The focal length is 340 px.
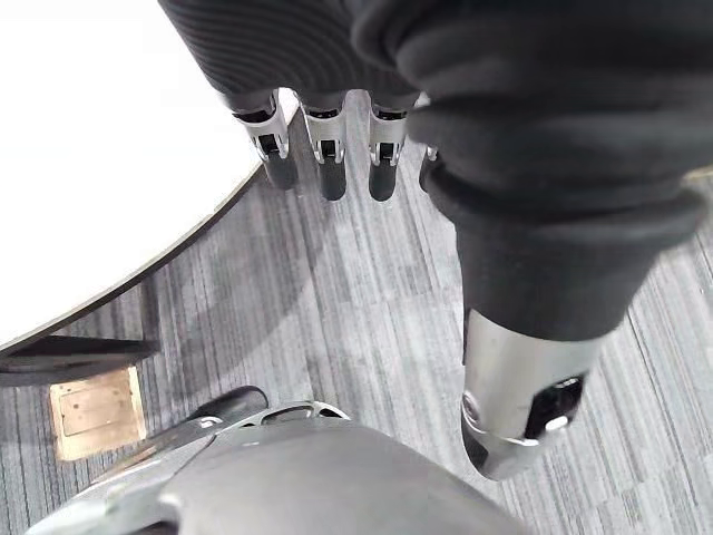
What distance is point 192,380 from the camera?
0.58m

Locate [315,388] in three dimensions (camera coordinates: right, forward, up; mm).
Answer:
(-88, 592, -195)

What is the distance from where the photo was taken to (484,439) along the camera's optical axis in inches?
3.49

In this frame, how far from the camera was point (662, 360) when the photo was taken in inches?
28.70

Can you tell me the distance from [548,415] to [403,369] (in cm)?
56.4

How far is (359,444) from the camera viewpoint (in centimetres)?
15.6

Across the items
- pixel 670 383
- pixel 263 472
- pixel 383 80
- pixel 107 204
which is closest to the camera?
pixel 383 80

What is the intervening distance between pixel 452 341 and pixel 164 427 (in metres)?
0.53

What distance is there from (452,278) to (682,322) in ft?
1.82

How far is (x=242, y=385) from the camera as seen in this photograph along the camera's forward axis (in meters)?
0.59

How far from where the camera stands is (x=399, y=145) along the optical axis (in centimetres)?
16.5

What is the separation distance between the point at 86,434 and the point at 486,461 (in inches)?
26.69

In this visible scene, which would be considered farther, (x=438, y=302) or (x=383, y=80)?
(x=438, y=302)

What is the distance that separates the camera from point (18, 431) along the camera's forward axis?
508 millimetres

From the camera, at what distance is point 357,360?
1.999 feet

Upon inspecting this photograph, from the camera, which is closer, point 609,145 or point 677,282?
point 609,145

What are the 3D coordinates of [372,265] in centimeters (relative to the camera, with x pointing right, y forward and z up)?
(1.3, 65.5, 2.3)

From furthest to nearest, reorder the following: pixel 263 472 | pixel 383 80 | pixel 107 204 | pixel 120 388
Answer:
pixel 120 388 > pixel 107 204 > pixel 263 472 > pixel 383 80

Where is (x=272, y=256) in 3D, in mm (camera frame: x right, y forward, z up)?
(-174, 625, 39)

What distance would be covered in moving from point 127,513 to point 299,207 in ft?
1.84

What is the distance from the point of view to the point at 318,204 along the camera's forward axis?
659 mm

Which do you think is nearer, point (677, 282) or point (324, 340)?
point (324, 340)

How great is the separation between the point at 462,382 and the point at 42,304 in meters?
0.61
